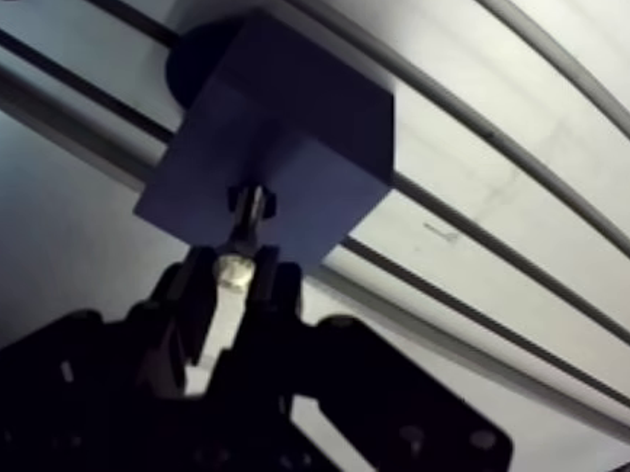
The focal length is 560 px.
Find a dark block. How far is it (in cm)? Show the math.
Location: (288, 128)
Edge pixels: (185, 119), (392, 164)
Span in pixels = √((392 − 185)² + (164 − 119)²) = 212 px
True span ≈ 7.6 cm
Distance from the camera = focal length × true span ÷ span in pixels = 560 × 7.6 ÷ 212 = 20.1 cm
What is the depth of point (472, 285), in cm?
32.0
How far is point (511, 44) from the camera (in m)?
0.225
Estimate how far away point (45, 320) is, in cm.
36.3
